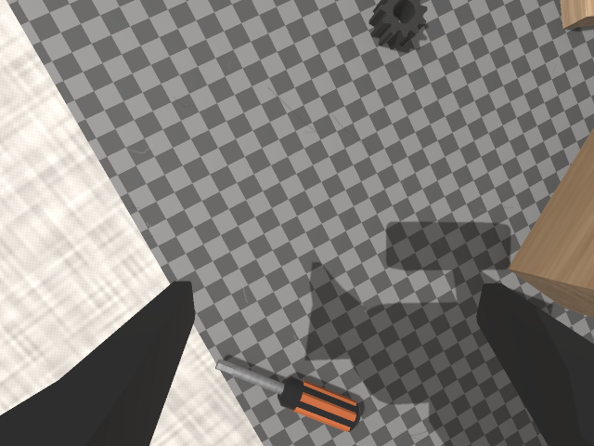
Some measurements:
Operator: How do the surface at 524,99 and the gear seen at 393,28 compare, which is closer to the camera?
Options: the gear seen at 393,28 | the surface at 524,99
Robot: the gear seen at 393,28
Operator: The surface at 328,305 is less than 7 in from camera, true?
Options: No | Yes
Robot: No
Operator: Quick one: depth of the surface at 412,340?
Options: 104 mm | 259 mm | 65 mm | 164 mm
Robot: 259 mm
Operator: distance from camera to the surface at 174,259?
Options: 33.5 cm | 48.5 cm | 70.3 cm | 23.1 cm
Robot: 23.1 cm
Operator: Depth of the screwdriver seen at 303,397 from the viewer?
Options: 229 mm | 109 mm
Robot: 229 mm
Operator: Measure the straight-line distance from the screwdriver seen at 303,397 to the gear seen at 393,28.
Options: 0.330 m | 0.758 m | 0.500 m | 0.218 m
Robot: 0.218 m
